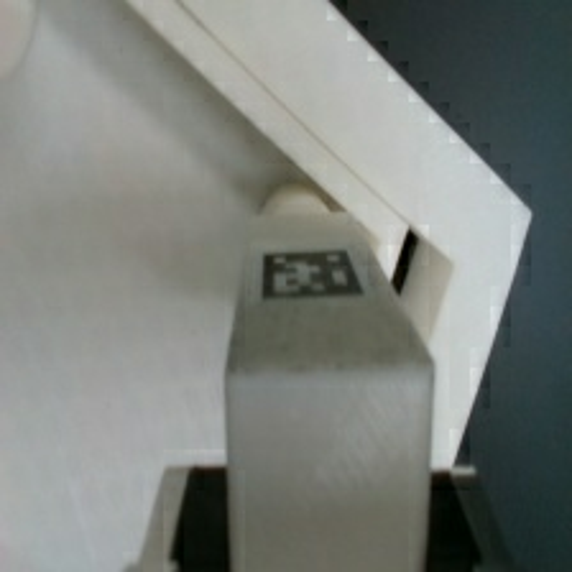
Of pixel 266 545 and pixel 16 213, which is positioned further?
pixel 16 213

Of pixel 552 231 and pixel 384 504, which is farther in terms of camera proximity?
pixel 552 231

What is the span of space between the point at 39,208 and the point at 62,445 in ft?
0.167

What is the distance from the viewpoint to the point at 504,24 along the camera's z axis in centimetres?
14.8

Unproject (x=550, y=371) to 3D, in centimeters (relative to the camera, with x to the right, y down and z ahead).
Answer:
(10.7, 2.1, 16.7)

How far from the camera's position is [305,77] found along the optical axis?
0.117 metres

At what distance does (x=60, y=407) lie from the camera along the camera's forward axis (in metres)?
0.152

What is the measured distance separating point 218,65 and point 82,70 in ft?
0.180

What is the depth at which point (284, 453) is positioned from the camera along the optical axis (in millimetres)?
61

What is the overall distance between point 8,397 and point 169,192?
74 mm

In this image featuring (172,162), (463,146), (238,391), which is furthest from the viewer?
(172,162)

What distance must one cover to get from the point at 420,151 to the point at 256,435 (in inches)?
3.30

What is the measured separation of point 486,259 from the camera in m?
0.129

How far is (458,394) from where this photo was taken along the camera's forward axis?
0.444 feet

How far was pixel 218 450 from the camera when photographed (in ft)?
0.520

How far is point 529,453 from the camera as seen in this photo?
17.1 centimetres

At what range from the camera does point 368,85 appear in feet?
0.389

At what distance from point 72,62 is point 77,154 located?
0.017 m

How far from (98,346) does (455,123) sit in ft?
0.463

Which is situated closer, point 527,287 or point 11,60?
point 11,60

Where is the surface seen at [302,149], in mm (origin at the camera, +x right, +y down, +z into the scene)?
(4, -22, 120)

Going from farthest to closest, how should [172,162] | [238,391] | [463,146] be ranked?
[172,162] > [463,146] > [238,391]

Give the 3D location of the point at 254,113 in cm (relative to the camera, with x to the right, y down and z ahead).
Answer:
(-1.1, -2.8, 11.8)
